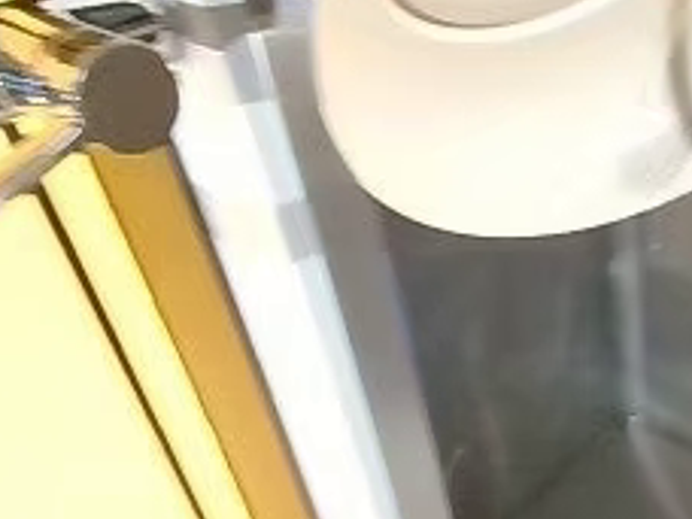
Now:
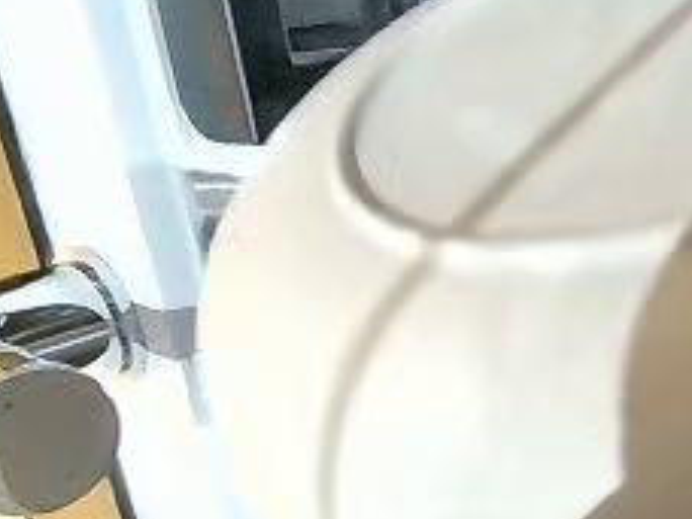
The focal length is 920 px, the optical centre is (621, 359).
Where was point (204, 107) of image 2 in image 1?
out of view
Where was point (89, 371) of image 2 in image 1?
[154, 49]
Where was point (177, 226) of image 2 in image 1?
out of view
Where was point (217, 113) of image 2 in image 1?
out of view
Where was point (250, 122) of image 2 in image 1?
out of view
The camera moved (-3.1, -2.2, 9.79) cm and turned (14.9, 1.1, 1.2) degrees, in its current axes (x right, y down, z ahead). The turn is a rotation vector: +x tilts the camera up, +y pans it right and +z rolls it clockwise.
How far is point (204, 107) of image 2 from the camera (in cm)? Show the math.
In image 1: out of view, so can't triangulate
Estimated depth ≈ 26.3 cm
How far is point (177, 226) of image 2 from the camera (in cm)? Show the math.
In image 1: out of view, so can't triangulate
Estimated depth ≈ 28.2 cm
